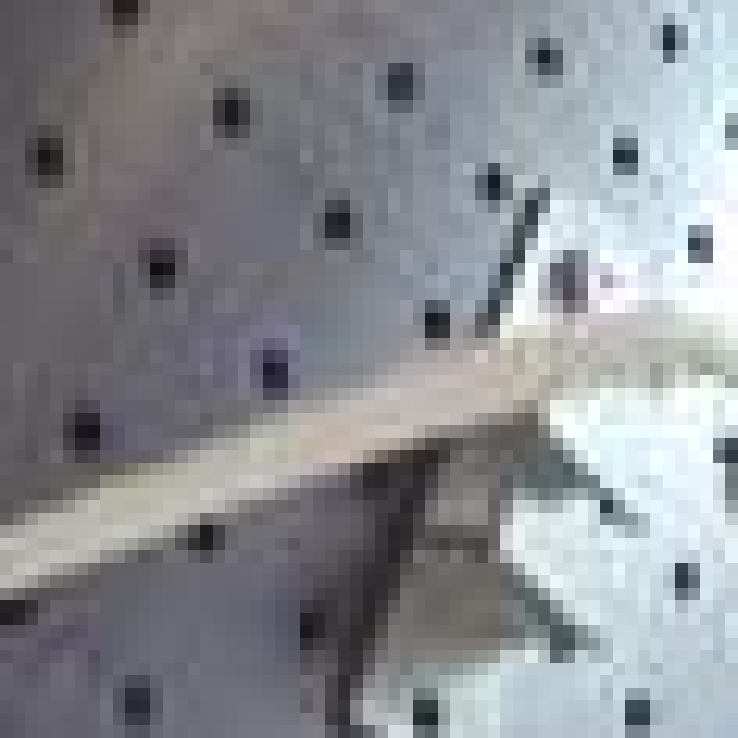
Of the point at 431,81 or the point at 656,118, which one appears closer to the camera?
the point at 431,81

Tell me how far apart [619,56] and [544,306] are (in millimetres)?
47

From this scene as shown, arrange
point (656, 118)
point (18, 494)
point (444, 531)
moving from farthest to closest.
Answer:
point (656, 118) → point (444, 531) → point (18, 494)

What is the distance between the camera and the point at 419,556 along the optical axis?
236 mm

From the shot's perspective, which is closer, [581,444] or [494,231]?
[581,444]

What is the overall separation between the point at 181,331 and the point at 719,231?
0.12 metres

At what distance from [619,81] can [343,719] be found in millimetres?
114

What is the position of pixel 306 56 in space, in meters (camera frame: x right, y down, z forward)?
(-0.011, -0.042, 0.233)

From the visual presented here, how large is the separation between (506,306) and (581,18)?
0.05 meters

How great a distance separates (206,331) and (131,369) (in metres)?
0.01

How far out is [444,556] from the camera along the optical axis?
0.23 m

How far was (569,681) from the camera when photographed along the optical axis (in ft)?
0.84

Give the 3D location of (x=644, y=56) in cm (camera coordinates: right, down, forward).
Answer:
(5.8, -5.0, 27.2)

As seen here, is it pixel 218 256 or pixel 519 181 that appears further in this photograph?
pixel 519 181

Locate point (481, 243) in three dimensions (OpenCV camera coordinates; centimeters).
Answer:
(2.1, -1.8, 25.0)

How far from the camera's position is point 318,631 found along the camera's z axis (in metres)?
0.23

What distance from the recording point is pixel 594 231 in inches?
10.22

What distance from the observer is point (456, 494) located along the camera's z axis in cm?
23.7

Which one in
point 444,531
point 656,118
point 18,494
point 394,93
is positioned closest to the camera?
point 18,494

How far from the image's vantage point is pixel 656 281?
0.27m

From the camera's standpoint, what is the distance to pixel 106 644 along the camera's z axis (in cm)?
21.1

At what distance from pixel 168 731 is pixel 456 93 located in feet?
0.34

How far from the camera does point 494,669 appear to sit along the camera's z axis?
0.24 meters
